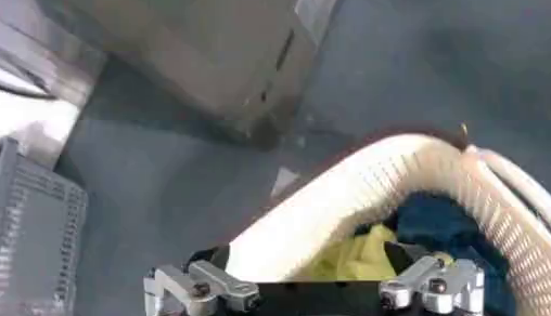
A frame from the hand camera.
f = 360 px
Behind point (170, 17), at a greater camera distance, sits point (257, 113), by 0.12 m.
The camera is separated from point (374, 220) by 0.40 m.
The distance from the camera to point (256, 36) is 0.48 m.
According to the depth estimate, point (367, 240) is 0.39 m from the camera.
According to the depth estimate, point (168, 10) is 0.40 m from the camera.
